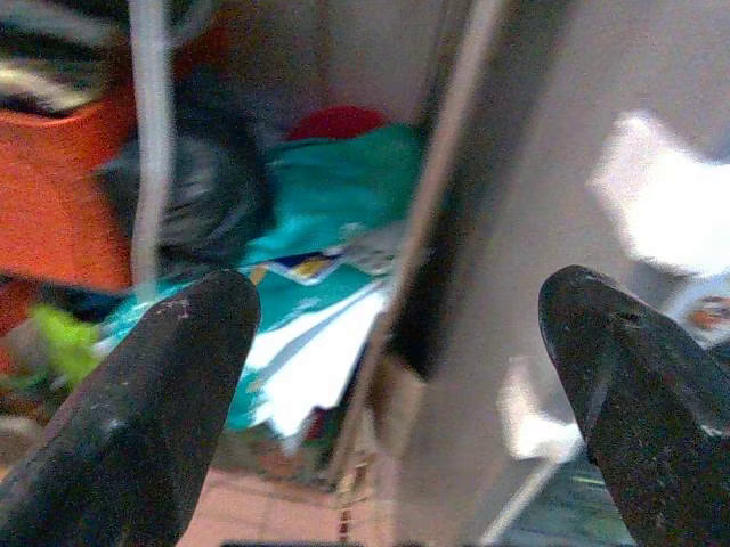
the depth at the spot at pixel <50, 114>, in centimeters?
About 36.8 centimeters

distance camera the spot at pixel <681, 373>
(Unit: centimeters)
About 6.2 centimeters

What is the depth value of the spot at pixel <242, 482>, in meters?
About 0.824 meters

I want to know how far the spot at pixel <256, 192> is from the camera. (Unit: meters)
About 0.468 meters

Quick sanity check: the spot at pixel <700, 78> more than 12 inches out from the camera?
No

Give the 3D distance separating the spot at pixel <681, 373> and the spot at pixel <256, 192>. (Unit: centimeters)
About 44.5 centimeters

